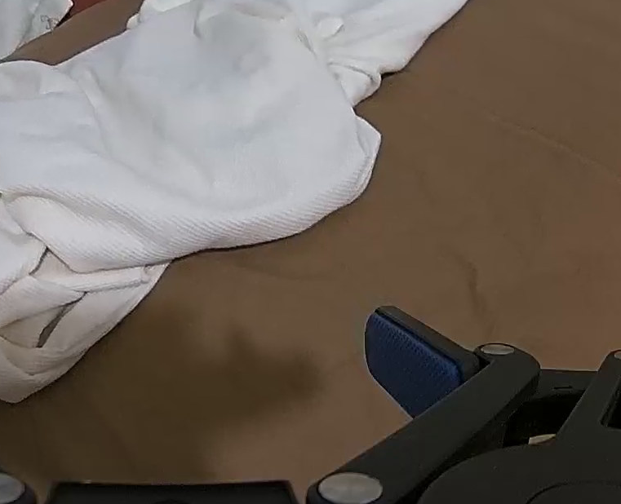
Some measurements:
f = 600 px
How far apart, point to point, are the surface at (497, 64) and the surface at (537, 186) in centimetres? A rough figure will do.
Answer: Approximately 13 cm.
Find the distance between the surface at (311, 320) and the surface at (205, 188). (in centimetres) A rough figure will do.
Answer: Approximately 11 cm.
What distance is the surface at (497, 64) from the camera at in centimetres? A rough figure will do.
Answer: Approximately 44 cm.
